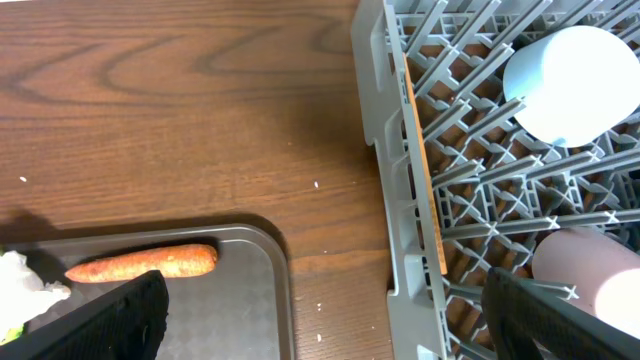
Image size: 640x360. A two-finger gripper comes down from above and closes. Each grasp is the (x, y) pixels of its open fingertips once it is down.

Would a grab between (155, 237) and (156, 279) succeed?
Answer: Yes

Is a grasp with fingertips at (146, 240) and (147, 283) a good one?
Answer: Yes

